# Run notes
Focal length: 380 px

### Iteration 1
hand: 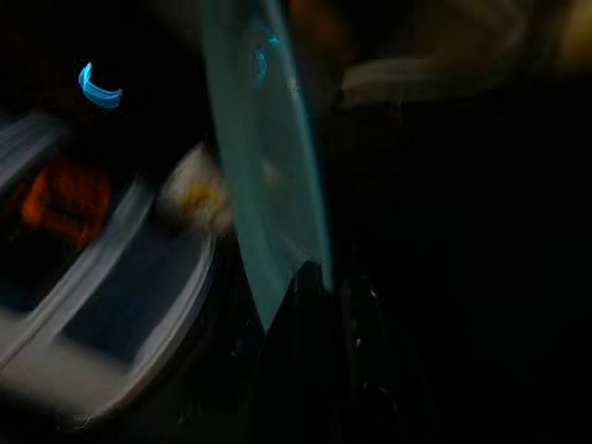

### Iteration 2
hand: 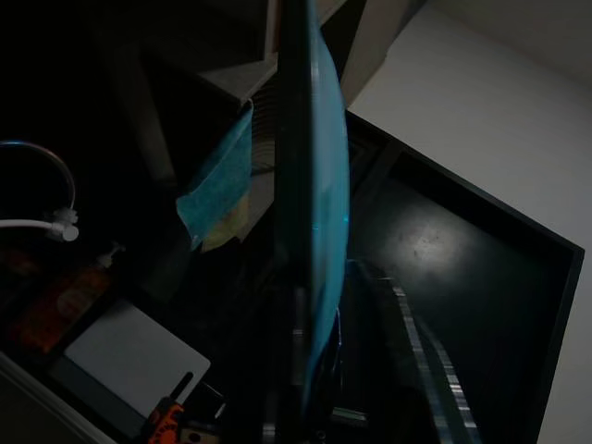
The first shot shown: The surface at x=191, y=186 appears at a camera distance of 45.6 centimeters.
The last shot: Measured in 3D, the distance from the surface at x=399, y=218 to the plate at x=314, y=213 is 110.8 centimeters.
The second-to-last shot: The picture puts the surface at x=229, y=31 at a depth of 17.8 centimeters.
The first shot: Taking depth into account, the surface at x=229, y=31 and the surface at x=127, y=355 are 32.1 centimeters apart.
